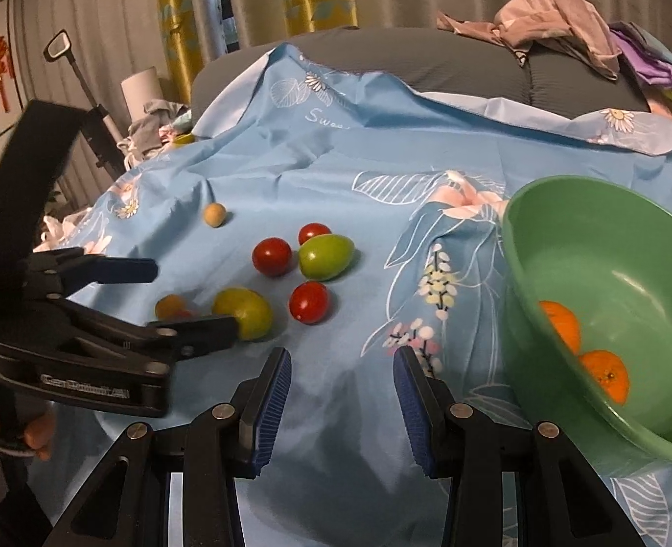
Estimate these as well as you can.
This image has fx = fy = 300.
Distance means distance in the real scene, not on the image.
Between the point at (x=387, y=34) and the point at (x=476, y=496), the distance is 666 mm.
Of the point at (x=397, y=149) and the point at (x=247, y=175), the camera is closer to the point at (x=247, y=175).
Seen from the camera, the point at (x=387, y=34) lies at a depth of 455 mm.
From the camera's viewpoint, the farther of the point at (x=288, y=534) and the point at (x=371, y=90) is the point at (x=371, y=90).
The vector from the point at (x=397, y=149) to the point at (x=247, y=175) has a length of 211 mm.
